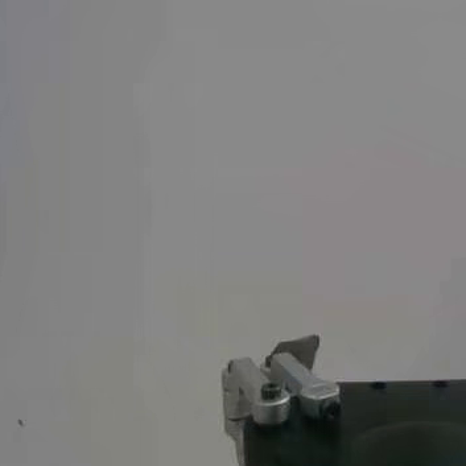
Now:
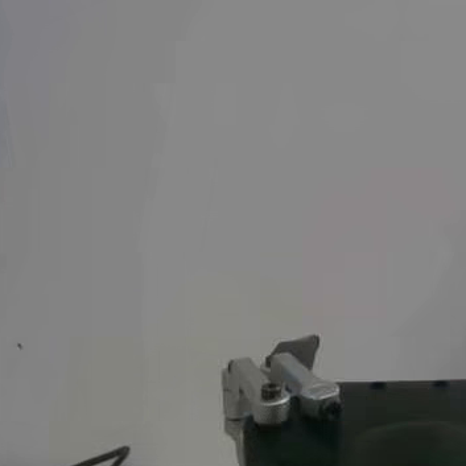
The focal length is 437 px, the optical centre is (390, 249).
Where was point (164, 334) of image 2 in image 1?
[166, 408]
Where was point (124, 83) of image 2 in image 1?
[133, 158]
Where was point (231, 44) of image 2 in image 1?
[235, 116]
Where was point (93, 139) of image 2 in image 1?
[101, 212]
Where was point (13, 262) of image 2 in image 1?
[20, 337]
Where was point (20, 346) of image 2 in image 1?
[22, 423]
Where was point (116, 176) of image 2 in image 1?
[123, 248]
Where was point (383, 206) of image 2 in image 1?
[385, 270]
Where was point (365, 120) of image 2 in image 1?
[366, 185]
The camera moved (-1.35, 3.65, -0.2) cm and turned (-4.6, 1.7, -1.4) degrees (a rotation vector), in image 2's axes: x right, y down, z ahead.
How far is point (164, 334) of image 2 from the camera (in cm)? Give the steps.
Same point in image 1: (166, 408)
Lens distortion: small
With the camera's turn undone = (166, 408) rotated by (4.6, -1.7, 1.4) degrees = (152, 366)
Shift in y = 366 - 334 = 32 px
Pixels from centre = 366 - 249 = 117 px
Depth = (focal length * move down - pixels from centre * move ahead) / shift = (437 * 3.65 - 117 * (-0.2)) / 32 = (1595.05 - (-23.4)) / 32 = 1618.45 / 32 = 50.6 cm
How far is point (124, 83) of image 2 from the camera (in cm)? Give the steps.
Same point in image 1: (133, 158)
Lens distortion: small
With the camera's turn undone = (133, 158) rotated by (4.6, -1.7, 1.4) degrees = (112, 112)
Shift in y = 112 - 83 = 29 px
Pixels from centre = 112 - 249 = -137 px
Depth = (focal length * move down - pixels from centre * move ahead) / shift = (437 * 3.65 - (-137) * (-0.2)) / 29 = (1595.05 - 27.4) / 29 = 1567.65 / 29 = 54.1 cm
